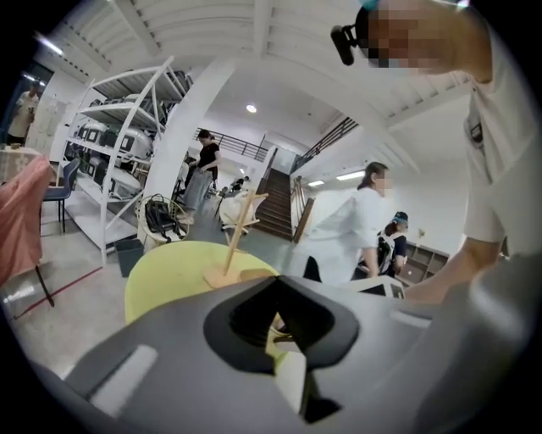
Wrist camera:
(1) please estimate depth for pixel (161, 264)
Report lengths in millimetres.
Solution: 316
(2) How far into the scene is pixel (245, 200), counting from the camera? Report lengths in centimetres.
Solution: 40.0
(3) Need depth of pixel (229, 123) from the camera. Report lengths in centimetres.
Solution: 558.9
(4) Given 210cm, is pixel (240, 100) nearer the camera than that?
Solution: no
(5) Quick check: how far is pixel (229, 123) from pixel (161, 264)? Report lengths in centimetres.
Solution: 746.7
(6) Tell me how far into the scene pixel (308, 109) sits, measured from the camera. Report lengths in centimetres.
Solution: 429.0
